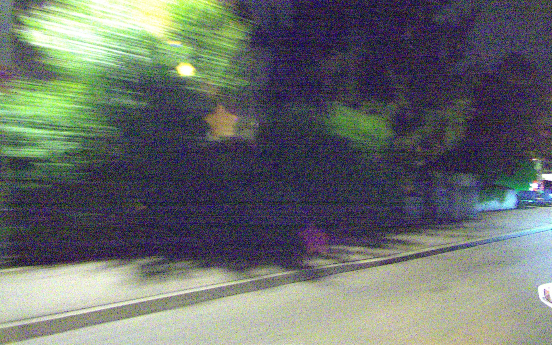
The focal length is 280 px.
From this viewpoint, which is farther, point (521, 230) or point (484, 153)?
point (484, 153)

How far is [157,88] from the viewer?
13.9ft

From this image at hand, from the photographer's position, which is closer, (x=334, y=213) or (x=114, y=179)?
(x=114, y=179)

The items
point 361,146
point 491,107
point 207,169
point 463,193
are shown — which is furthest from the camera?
point 491,107

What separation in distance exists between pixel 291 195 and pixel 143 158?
126 inches

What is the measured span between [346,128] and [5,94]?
6573mm

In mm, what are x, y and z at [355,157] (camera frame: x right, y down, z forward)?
(2033, -417, 7422)

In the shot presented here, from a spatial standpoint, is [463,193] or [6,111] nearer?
[6,111]

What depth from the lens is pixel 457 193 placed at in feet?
38.2

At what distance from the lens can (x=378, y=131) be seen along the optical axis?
7.64m

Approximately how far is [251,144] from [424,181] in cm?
955

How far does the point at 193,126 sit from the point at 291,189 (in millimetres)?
2656

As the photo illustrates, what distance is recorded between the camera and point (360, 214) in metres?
7.78

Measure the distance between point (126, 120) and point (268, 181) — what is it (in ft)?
9.75

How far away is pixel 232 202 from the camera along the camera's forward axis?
584 centimetres

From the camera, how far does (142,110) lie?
484 centimetres

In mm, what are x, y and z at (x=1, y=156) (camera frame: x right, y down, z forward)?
(-4001, -255, 4097)

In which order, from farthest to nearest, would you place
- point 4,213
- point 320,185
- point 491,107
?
point 491,107 → point 320,185 → point 4,213

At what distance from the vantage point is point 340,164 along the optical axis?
7273mm

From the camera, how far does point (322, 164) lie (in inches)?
285

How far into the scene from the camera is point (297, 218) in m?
6.79

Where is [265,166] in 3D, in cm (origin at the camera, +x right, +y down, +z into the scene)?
(-27, -18, 622)

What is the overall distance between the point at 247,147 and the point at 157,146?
1823mm
